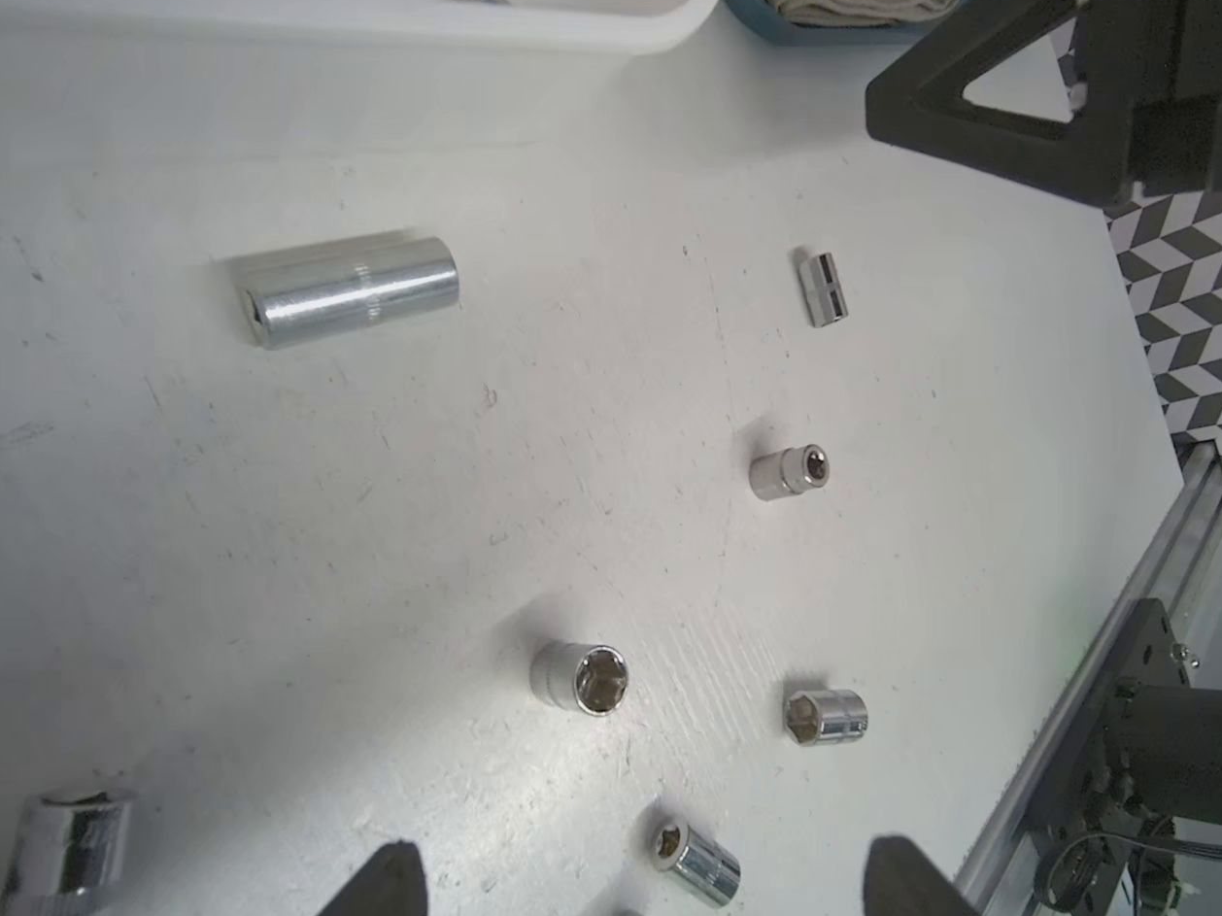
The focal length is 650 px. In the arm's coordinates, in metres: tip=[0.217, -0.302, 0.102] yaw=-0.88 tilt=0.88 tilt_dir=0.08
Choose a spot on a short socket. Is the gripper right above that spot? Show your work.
Short socket: pixel (795, 470)
Spot straight below the gripper: (414, 754)
Error right in the picture ~ 0.121 m
Error up in the picture ~ 0.078 m
Picture right, in the arm's axes = (cos(yaw), sin(yaw)) = (cos(-0.88), sin(-0.88)) = (0.637, -0.771)
Picture up, in the arm's axes = (-sin(yaw), cos(yaw)) = (0.771, 0.637)
Move = error right * picture right + error up * picture up = 0.121 * (0.637, -0.771) + 0.078 * (0.771, 0.637) = (0.137, -0.044) m
Target = tip + move = (0.217, -0.302) + (0.137, -0.044) = (0.354, -0.346) m
Distance to move = sqrt(0.137**2 + (-0.044)**2) = 0.144 m
Lined up (within 0.02 m)? 0.144 >= 0.02, so no
